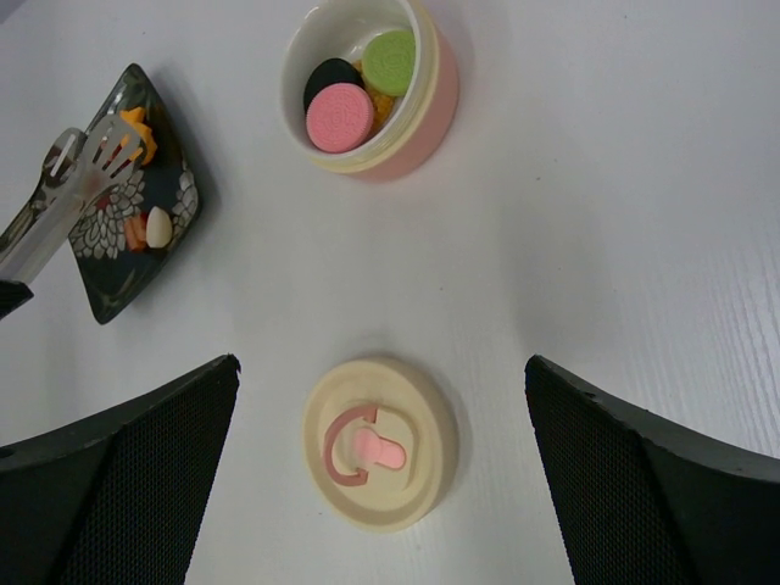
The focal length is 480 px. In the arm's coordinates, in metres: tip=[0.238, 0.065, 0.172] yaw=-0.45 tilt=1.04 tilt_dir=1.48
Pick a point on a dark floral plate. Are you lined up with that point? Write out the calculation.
Dark floral plate: at (115, 273)
Going straight down, the gripper lands at: (518, 345)
Error right in the picture ≈ -0.403 m
Error up in the picture ≈ 0.065 m
Picture right, in the arm's axes = (cos(yaw), sin(yaw)) = (cos(-0.45), sin(-0.45)) = (0.900, -0.435)
Picture up, in the arm's axes = (-sin(yaw), cos(yaw)) = (0.435, 0.900)
Move = error right · picture right + error up · picture up = -0.403 · (0.900, -0.435) + 0.065 · (0.435, 0.900) = (-0.334, 0.234) m
Target = tip + move = (0.238, 0.065) + (-0.334, 0.234) = (-0.096, 0.299) m
Distance to move = √((-0.334)² + 0.234²) = 0.408 m
Lined up (within 0.02 m)? 0.408 ≥ 0.02, so no
